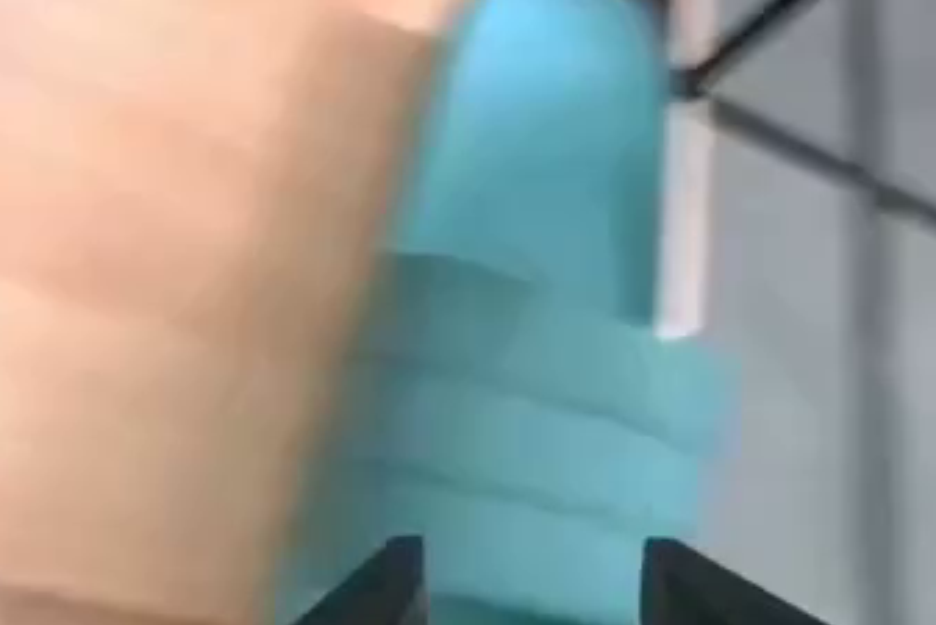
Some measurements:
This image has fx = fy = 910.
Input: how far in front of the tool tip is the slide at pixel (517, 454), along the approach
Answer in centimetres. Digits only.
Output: 9.5
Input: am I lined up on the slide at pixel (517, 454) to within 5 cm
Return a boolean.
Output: true
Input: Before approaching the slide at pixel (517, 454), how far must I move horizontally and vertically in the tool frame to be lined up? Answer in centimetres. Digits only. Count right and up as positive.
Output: (0.1, -2.3)
